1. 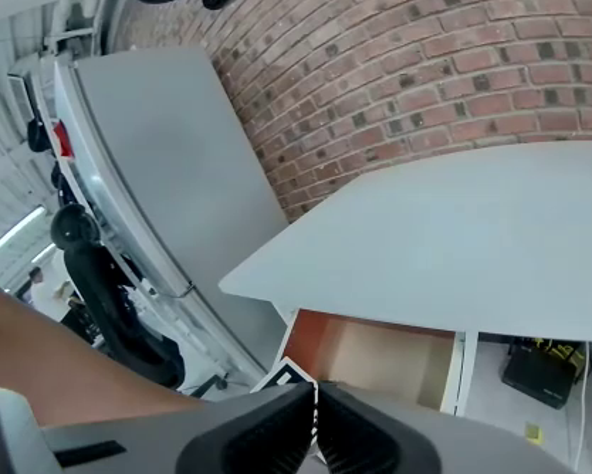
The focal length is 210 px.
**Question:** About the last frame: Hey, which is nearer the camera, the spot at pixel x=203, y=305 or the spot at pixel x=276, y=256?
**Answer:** The spot at pixel x=276, y=256.

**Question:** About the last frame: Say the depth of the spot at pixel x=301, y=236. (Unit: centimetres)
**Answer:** Roughly 38.6 cm.

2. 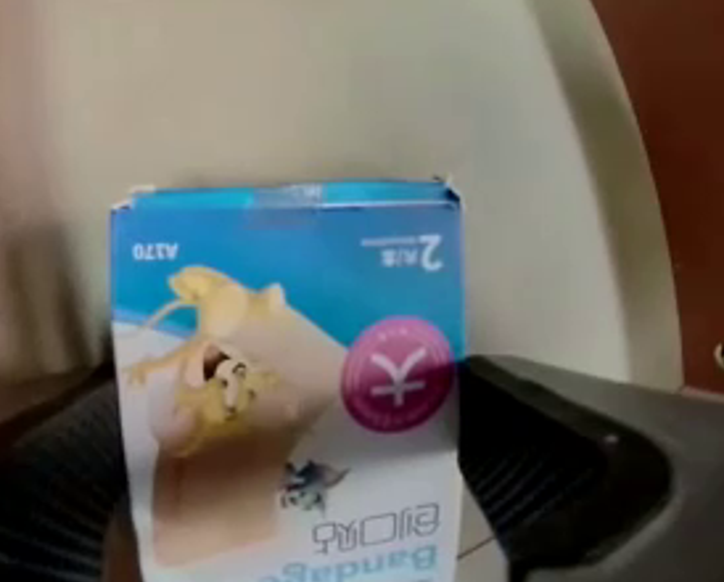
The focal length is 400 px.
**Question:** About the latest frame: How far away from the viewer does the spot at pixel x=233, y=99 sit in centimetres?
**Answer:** Roughly 9.6 cm.

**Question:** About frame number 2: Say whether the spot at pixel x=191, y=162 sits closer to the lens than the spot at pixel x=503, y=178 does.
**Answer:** Yep.

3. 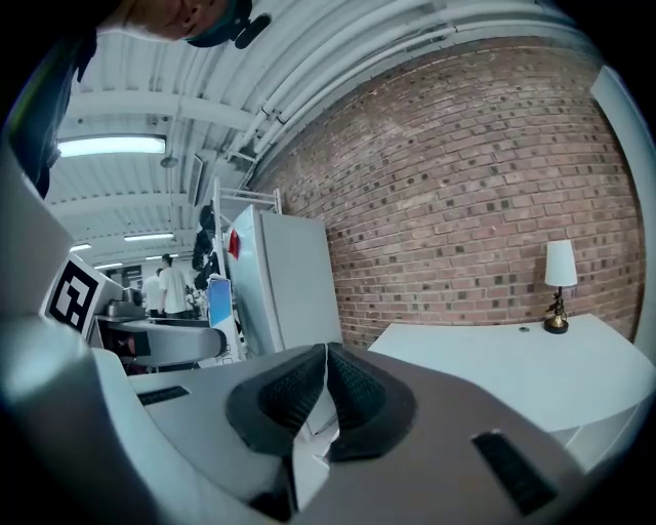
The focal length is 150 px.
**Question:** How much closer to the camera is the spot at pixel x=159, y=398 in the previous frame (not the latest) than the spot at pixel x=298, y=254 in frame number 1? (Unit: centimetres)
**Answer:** 23.4 cm.

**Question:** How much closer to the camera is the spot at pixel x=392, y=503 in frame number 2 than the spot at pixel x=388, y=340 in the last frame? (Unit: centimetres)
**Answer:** 61.5 cm.

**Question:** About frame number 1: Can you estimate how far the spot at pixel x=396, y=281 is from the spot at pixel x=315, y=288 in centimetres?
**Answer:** Roughly 8.6 cm.

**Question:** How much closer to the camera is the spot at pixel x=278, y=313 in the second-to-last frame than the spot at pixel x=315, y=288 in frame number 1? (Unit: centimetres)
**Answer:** 13.5 cm.

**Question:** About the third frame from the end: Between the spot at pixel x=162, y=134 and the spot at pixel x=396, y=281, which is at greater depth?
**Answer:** The spot at pixel x=162, y=134.

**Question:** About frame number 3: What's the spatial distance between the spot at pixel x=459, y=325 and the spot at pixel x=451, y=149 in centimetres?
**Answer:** Roughly 94.3 cm.

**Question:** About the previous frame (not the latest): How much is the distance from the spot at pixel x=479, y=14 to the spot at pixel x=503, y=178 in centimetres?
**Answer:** Roughly 5.9 cm.

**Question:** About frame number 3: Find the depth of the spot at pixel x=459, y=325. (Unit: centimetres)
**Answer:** Roughly 65.5 cm.

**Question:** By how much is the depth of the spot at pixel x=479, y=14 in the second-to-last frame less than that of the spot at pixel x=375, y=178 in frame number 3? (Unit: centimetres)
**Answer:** 76.0 cm.

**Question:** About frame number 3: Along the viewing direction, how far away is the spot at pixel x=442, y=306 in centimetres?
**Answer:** Roughly 71.6 cm.

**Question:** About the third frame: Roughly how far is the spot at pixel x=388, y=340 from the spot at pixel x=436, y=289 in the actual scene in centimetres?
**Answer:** Roughly 37.4 cm.

